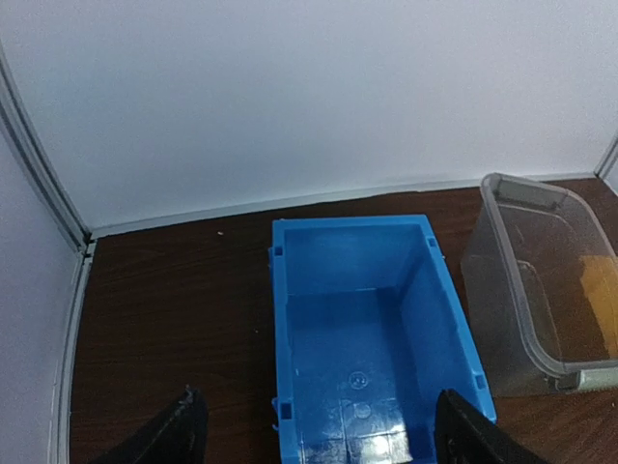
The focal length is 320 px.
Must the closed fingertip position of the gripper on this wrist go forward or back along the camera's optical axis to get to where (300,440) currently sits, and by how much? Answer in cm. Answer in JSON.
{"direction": "forward", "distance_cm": 17.6}

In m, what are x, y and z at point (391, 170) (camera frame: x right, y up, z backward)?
(0.122, 0.117, -0.516)

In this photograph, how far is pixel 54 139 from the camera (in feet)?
1.07

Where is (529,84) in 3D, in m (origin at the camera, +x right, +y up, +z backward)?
(0.360, 0.266, -0.426)

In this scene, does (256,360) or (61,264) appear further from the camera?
(61,264)

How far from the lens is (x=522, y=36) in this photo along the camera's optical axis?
0.36m

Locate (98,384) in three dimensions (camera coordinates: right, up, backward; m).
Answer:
(-0.247, -0.161, -0.287)

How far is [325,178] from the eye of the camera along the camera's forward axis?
19.68 inches

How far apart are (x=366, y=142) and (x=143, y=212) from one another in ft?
1.19

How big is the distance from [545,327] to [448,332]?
0.22 meters

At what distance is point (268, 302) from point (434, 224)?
0.880 feet

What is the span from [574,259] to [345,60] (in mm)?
386

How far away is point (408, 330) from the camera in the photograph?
0.34 meters

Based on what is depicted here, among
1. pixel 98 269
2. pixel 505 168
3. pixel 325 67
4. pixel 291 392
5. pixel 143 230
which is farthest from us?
pixel 505 168

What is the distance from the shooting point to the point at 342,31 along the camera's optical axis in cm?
33.0

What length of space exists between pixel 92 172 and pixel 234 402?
365 millimetres

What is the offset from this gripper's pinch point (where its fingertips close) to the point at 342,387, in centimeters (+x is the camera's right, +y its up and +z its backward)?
(2.4, -9.4, -21.3)

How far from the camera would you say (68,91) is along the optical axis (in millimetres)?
288

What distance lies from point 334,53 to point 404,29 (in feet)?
0.32

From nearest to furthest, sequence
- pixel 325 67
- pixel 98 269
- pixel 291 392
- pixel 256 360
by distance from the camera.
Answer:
1. pixel 291 392
2. pixel 256 360
3. pixel 325 67
4. pixel 98 269

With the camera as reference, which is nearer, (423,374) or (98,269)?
(423,374)

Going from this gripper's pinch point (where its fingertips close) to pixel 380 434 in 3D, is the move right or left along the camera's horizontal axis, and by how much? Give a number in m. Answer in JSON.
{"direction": "right", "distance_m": 0.061}

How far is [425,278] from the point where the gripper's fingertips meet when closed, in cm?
22.8

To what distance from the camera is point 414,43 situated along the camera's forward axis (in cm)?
35.6

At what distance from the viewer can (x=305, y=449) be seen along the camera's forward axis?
0.26 meters

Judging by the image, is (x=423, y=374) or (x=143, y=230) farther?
(x=143, y=230)

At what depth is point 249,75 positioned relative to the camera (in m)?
0.35
